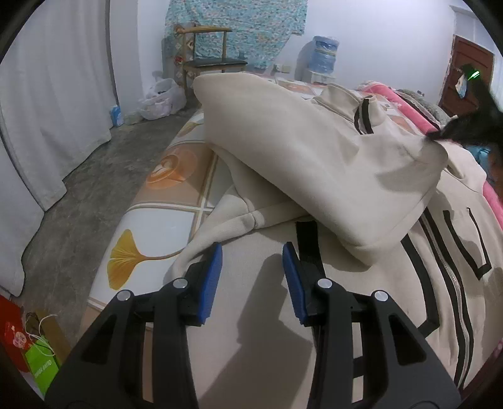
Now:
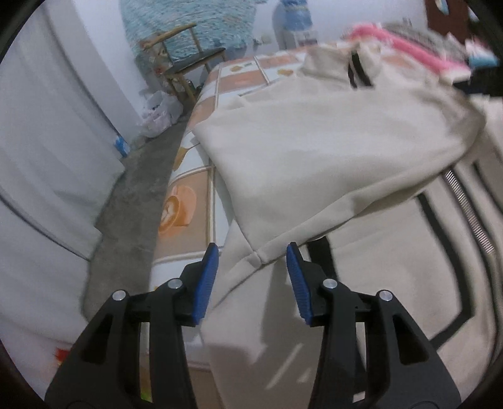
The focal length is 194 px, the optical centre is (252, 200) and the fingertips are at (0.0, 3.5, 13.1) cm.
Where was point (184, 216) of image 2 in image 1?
[181, 173]
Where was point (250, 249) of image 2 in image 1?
[246, 210]
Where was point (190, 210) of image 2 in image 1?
[189, 170]
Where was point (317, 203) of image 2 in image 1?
[306, 196]
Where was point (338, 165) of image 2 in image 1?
[325, 177]
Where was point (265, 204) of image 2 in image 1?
[266, 179]
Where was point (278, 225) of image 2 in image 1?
[275, 196]
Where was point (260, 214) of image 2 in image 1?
[260, 183]
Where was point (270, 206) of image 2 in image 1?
[270, 182]
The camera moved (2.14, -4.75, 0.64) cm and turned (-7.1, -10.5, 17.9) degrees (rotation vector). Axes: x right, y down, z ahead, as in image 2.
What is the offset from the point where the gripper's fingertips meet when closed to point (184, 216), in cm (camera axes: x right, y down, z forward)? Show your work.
Same point in image 1: (181, 173)
Lens distortion: small
Corrected for the turn = (181, 173) rotated by (7.1, 10.5, -17.9) degrees = (210, 168)
Parallax in y = 168 - 216 = -48 px
Pixels from centre = 168 - 200 = -32 px
Depth = (focal length * move down - pixels from centre * move ahead) / parallax = (194 * (-4.75) - (-32) * 0.64) / (-48) = (-921.5 - (-20.48)) / (-48) = -901.02 / (-48) = 18.8 cm
Right of the camera: about -7.0 cm
Down from the camera: about 1.6 cm
From the fingertips = (right, down, depth) - fingertips = (-7.0, 1.6, 18.8) - (0.0, 3.5, 13.1) = (-7.0, -1.9, 5.7) cm
Is that point where the fingertips would close? no
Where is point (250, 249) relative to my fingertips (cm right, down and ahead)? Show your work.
Same point in image 1: (246, 210)
Lens distortion: small
Corrected for the turn = (246, 210) rotated by (7.1, 10.5, -17.9) degrees = (281, 182)
Parallax in y = 182 - 249 = -67 px
Pixels from centre = 182 - 200 = -18 px
Depth = (focal length * move down - pixels from centre * move ahead) / parallax = (194 * (-4.75) - (-18) * 0.64) / (-67) = (-921.5 - (-11.52)) / (-67) = -909.98 / (-67) = 13.6 cm
Right of the camera = (x - centre x) * depth / focal length = (250 - 252) * 13.6 / 194 = -0.1 cm
Down from the camera = (y - centre y) * depth / focal length = (249 - 200) * 13.6 / 194 = 3.4 cm
From the fingertips = (right, down, depth) - fingertips = (-0.1, 3.4, 13.6) - (0.0, 3.5, 13.1) = (-0.1, -0.1, 0.5) cm
Is that point where the fingertips would close? maybe
